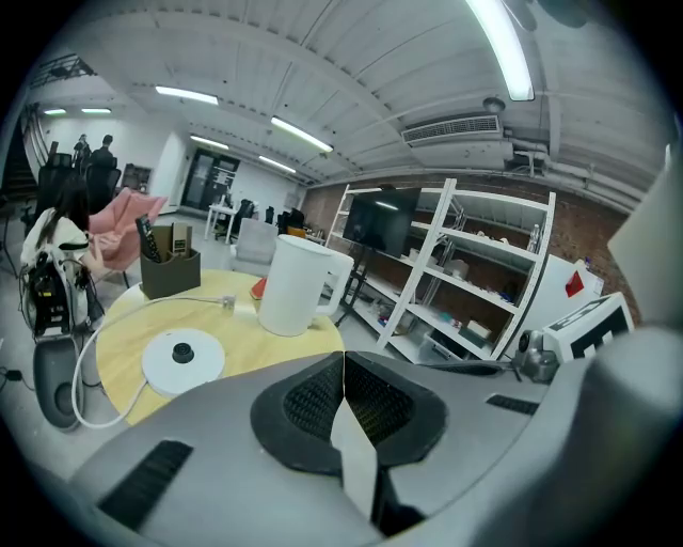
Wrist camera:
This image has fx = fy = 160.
* **the point at x=282, y=153 z distance from camera:** 13.8 feet
* **the point at x=446, y=339 observed depth:** 4.3 feet
* **distance from the point at x=207, y=165 to the point at x=424, y=134:** 21.8 feet
* **the point at x=424, y=134/the point at x=391, y=150 farther from lens:** the point at x=391, y=150
* **estimated 3D distance, the point at x=255, y=142 to the point at x=282, y=153:** 2.9 feet
* **the point at x=207, y=165 distance to camera:** 13.4 feet
* **measured distance the point at x=331, y=163 to the point at x=446, y=339:** 15.8 feet
* **lens-to-point at x=255, y=142 distance:** 12.1 feet
